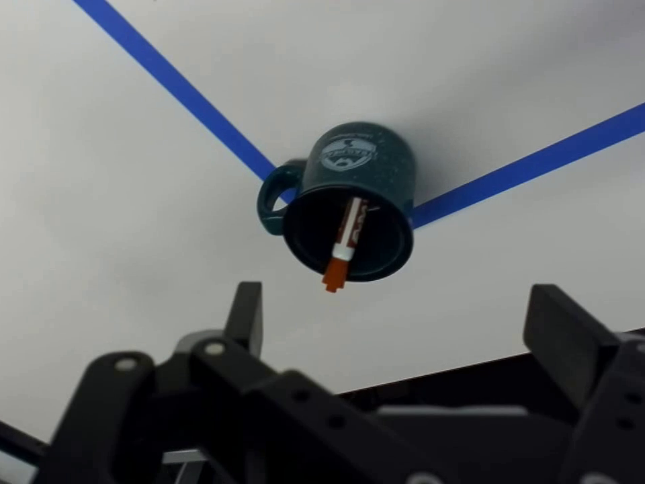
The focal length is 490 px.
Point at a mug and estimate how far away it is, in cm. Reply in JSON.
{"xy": [361, 163], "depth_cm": 36.9}
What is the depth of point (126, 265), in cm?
65.3
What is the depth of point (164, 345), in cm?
79.9
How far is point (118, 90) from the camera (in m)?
0.445
